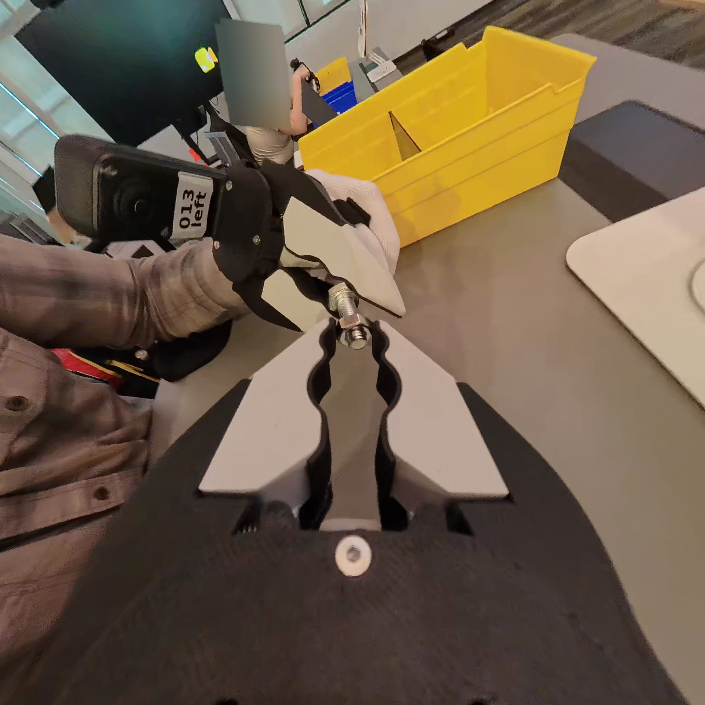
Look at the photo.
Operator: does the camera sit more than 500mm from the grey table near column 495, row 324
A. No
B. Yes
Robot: A. No
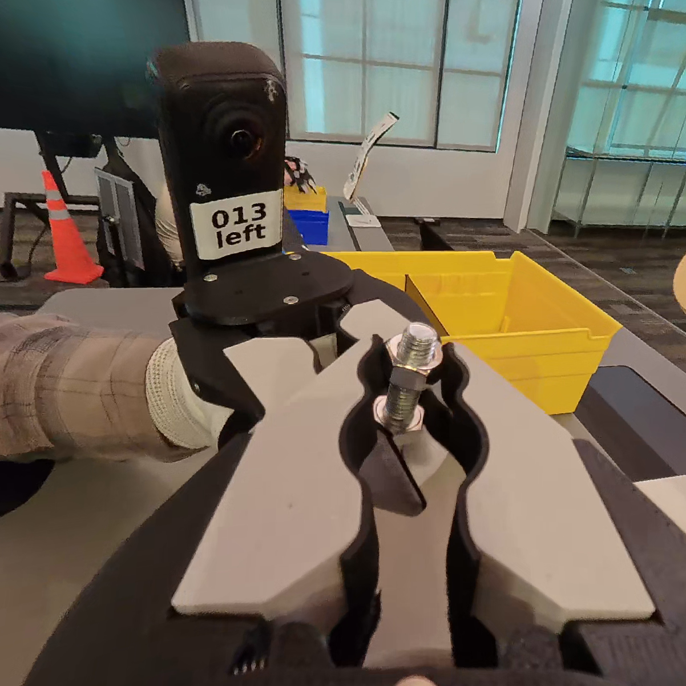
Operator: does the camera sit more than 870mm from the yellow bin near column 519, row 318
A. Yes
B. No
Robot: B. No
